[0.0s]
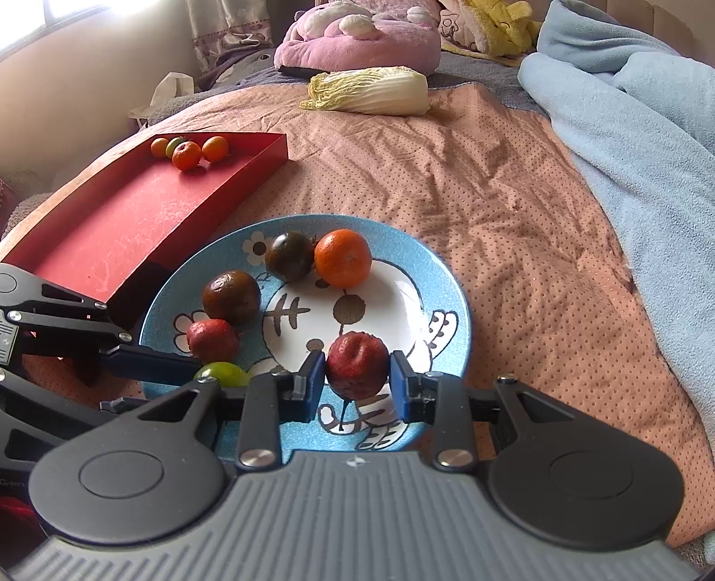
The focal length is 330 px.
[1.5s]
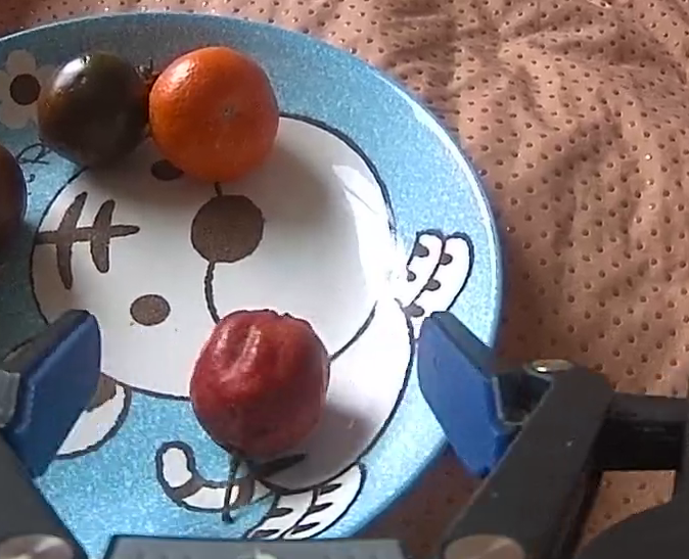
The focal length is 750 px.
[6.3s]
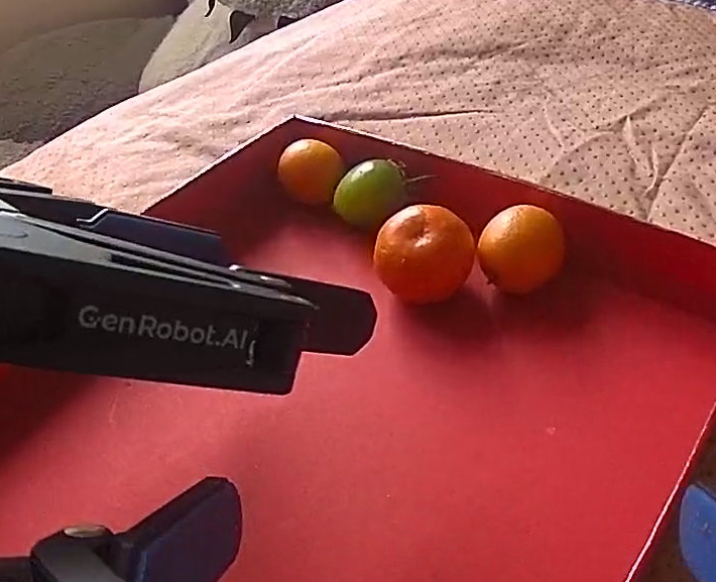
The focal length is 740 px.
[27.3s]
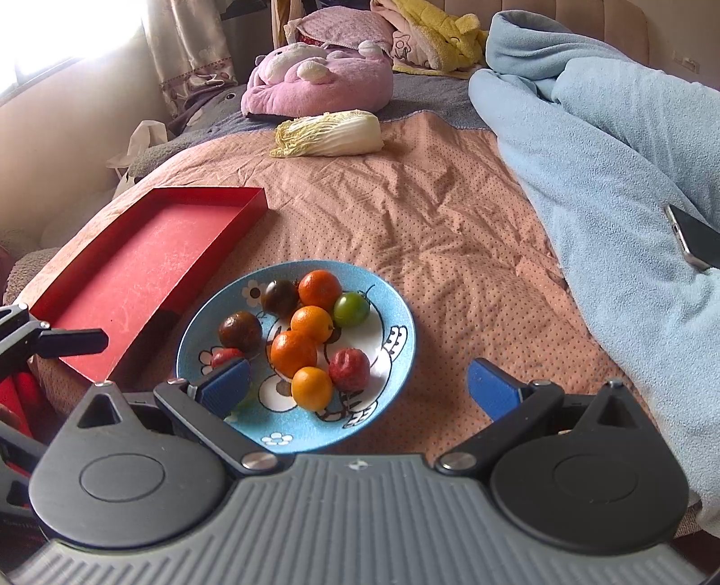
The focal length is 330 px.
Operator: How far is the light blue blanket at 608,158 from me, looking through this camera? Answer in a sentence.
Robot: The light blue blanket at 608,158 has a depth from the camera of 27.0cm.
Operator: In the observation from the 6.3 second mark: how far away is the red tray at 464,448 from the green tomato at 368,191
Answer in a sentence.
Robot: From the green tomato at 368,191 to the red tray at 464,448 it is 13.0cm.
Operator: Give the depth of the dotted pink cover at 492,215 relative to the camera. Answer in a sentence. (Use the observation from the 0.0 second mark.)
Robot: In camera coordinates, the dotted pink cover at 492,215 has a depth of 28.8cm.
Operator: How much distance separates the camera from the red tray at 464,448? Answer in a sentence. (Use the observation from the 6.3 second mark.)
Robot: The distance between the lens and the red tray at 464,448 is 24.5cm.
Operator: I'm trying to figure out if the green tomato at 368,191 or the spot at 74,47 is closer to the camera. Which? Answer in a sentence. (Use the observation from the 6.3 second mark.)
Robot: Checking the green tomato at 368,191 against the spot at 74,47, the one with less depth is the green tomato at 368,191.
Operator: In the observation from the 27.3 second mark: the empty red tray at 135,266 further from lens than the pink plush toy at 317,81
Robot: Nope.
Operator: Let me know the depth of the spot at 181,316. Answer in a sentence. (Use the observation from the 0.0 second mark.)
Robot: In camera coordinates, the spot at 181,316 has a depth of 20.8cm.
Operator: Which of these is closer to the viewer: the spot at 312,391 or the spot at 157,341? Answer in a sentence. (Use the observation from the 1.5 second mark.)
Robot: Between the spot at 312,391 and the spot at 157,341, the lens is nearest to the spot at 312,391.
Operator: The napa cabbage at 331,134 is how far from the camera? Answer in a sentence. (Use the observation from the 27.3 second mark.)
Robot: The distance between the lens and the napa cabbage at 331,134 is 51.7cm.
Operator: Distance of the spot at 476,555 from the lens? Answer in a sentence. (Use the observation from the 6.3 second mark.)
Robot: The distance between the lens and the spot at 476,555 is 21.5cm.
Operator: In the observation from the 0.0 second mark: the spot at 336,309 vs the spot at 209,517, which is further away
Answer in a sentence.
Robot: Depth comparison of the spot at 336,309 and the spot at 209,517: the farther is the spot at 336,309.
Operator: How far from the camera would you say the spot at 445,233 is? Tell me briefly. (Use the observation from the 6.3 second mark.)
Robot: The spot at 445,233 appears at a camera distance of 28.5cm.
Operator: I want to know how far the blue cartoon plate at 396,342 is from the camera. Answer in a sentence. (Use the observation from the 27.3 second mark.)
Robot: As far as I can tell, the blue cartoon plate at 396,342 is 27.0cm from the camera.
